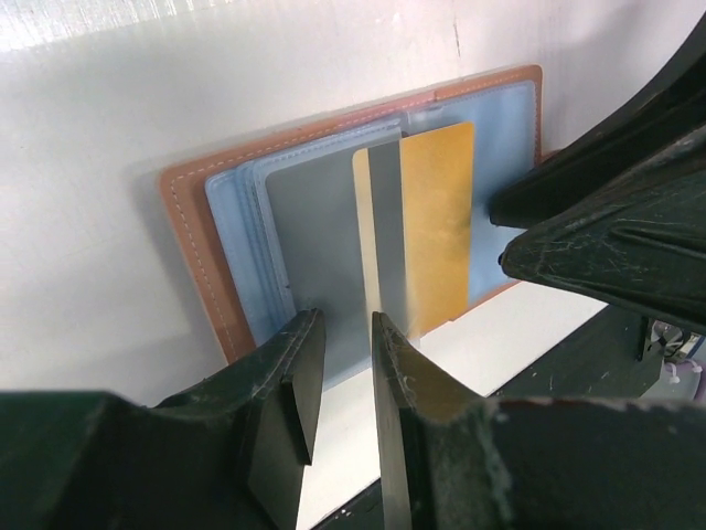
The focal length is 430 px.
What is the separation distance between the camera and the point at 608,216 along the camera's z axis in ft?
0.456

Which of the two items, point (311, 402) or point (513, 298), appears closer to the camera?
point (311, 402)

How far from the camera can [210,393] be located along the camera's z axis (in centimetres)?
7.5

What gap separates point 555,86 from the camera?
0.192 meters

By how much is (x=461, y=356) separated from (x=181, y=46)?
0.184 meters

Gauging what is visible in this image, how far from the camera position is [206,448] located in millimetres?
49

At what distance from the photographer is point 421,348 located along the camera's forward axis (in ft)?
0.679

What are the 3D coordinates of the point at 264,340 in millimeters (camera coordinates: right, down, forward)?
(-32, 27, 153)

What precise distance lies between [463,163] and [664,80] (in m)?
0.076

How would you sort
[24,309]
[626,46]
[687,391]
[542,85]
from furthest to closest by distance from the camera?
[687,391] > [626,46] > [542,85] > [24,309]

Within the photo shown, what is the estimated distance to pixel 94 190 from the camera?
11.7cm

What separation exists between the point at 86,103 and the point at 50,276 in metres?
0.048

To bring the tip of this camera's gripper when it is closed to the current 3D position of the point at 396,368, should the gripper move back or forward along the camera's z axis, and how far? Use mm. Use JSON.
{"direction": "back", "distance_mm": 59}

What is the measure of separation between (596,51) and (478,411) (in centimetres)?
22.3

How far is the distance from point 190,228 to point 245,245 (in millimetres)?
17

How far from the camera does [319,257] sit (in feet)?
0.492

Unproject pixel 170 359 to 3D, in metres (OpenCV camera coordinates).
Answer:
(-0.063, 0.032, 0.145)

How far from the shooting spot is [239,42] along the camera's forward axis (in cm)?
12.2

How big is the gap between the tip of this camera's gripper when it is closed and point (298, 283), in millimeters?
18

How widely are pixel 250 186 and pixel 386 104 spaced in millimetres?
58

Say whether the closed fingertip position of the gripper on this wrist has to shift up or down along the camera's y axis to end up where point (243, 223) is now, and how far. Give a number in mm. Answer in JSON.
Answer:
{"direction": "up", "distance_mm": 29}

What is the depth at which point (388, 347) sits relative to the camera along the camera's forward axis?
0.340ft

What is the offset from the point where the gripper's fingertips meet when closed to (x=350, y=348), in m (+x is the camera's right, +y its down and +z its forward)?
(0.002, 0.017, 0.023)

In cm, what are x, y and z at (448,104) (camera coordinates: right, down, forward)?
(3.5, -6.1, 16.5)

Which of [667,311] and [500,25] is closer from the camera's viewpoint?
[667,311]

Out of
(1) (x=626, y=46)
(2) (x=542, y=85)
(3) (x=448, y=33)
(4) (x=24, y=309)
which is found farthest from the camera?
(1) (x=626, y=46)

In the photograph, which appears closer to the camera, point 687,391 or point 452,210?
point 452,210
